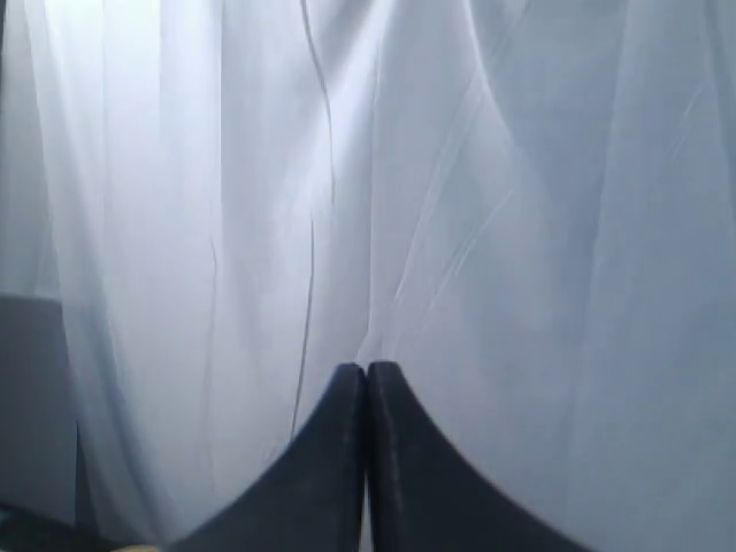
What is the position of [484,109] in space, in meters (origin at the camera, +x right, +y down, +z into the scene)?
(0.147, -0.176, 0.699)

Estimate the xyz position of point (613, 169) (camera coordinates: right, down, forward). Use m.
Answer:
(0.284, -0.095, 0.654)

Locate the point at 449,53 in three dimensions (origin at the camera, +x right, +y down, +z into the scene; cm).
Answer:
(10.4, -24.8, 70.9)

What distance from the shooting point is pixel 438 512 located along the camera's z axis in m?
0.065

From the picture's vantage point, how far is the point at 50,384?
1.168 meters

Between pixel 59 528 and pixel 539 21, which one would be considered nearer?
pixel 539 21

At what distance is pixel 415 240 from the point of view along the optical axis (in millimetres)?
747

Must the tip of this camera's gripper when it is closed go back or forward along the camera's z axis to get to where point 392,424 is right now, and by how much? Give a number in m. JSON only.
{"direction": "back", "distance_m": 0.032}

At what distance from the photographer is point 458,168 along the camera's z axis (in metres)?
0.719

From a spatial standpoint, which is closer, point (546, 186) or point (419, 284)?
point (546, 186)

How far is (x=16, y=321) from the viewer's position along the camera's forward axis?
1.177m

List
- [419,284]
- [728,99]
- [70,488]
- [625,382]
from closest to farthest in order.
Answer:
1. [728,99]
2. [625,382]
3. [419,284]
4. [70,488]

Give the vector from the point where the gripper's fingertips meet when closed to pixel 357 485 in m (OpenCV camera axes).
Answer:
(-0.001, 0.000, -0.043)

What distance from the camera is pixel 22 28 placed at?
1.038 metres

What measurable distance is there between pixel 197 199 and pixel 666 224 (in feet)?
2.118

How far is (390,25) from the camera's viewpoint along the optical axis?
28.61 inches

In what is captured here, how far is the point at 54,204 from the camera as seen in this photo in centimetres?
103.1

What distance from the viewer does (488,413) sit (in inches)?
28.69

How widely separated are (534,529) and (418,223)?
688 millimetres

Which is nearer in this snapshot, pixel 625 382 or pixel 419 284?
pixel 625 382

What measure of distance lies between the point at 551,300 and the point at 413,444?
2.115 feet

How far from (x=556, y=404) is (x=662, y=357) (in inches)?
5.24

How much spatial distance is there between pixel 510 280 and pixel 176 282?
1.715 feet

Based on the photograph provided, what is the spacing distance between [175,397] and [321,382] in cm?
27.7

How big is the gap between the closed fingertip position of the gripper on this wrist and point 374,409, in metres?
0.026

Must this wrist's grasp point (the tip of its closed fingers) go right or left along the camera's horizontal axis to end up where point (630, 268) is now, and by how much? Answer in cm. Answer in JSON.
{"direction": "right", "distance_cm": 30.5}

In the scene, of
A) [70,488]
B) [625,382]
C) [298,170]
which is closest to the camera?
[625,382]
